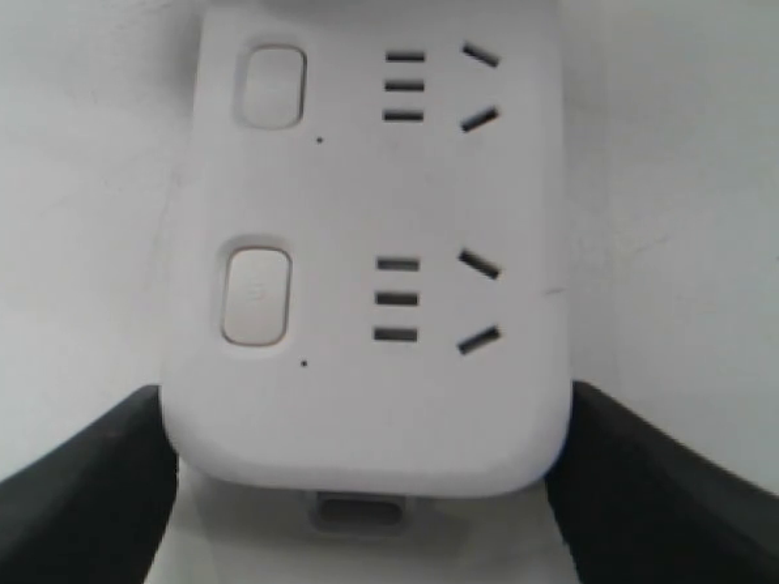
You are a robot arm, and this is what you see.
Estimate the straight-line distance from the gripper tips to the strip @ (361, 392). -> I'd put it at 2.6 cm.
